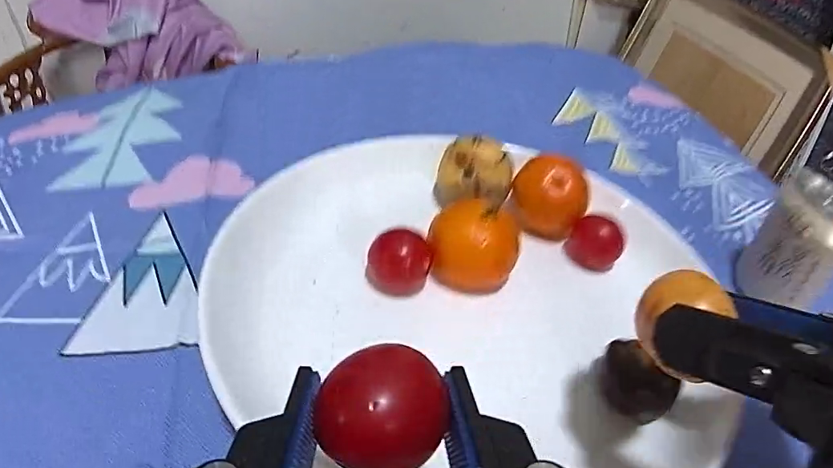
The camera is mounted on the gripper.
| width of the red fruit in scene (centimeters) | 3.0 |
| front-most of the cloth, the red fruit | red fruit |
